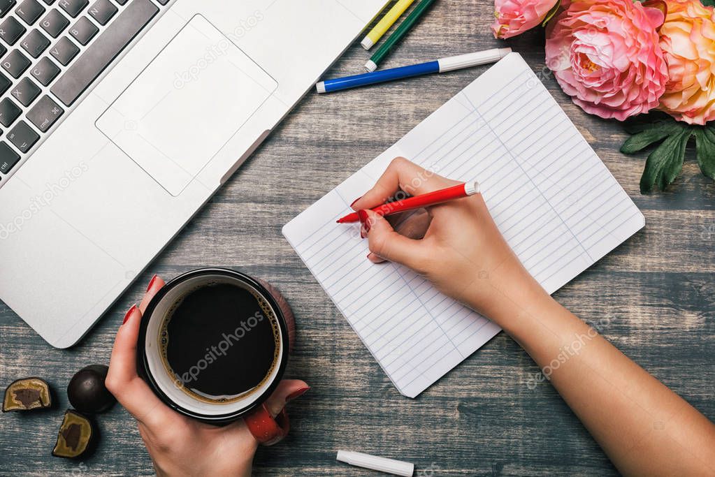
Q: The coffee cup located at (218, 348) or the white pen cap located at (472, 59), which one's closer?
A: I'd say the coffee cup.
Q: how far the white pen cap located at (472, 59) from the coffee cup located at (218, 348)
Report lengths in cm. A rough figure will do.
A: That's roughly 27 centimetres.
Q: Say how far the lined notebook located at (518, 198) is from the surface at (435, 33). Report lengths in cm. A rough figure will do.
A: The distance is about 14 centimetres.
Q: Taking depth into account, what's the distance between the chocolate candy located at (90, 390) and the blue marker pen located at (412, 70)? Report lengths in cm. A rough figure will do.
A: 32 centimetres
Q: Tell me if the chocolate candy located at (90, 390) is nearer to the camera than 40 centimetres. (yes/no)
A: no
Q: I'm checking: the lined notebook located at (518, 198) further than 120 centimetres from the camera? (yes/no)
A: no
